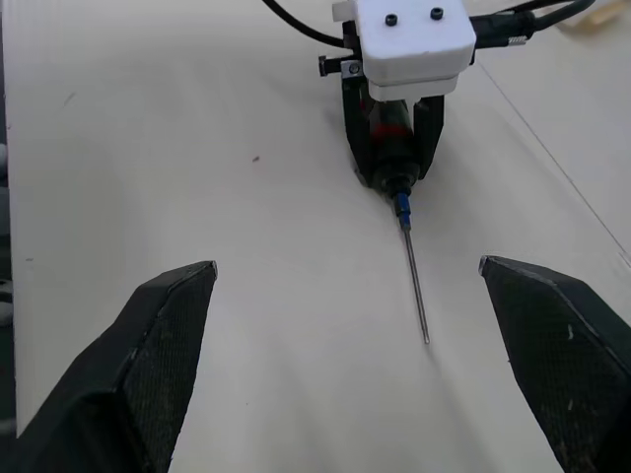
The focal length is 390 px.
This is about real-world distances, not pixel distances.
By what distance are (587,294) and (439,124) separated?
20.5 cm

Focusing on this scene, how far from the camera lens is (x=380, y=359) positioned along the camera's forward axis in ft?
0.74

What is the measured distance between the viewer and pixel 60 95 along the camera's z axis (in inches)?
11.27

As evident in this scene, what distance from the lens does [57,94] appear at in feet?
0.94

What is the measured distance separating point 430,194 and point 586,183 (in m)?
0.14

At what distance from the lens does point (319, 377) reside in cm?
21.7

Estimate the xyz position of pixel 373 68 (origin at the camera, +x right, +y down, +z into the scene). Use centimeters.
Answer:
(2.8, -7.6, 17.3)

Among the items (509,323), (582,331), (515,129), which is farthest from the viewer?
(515,129)

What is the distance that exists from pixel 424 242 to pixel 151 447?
232mm

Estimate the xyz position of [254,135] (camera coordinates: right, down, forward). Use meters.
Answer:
(-0.042, -0.077, 0.290)

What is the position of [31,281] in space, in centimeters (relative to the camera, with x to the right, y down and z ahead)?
(-16.7, 2.5, 22.9)

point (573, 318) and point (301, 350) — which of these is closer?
point (573, 318)

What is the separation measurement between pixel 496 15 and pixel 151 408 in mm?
232

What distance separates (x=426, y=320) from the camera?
241 millimetres

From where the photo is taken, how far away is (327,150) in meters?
0.29

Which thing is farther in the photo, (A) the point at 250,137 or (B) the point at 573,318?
(A) the point at 250,137

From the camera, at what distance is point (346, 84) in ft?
0.76

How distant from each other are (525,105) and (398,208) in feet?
0.61

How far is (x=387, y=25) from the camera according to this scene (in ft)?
0.56

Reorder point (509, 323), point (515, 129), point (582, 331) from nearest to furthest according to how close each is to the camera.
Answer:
point (582, 331)
point (509, 323)
point (515, 129)

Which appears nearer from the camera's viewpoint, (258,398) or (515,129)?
(258,398)

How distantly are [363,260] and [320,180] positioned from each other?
67mm

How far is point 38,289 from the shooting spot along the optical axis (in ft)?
0.75
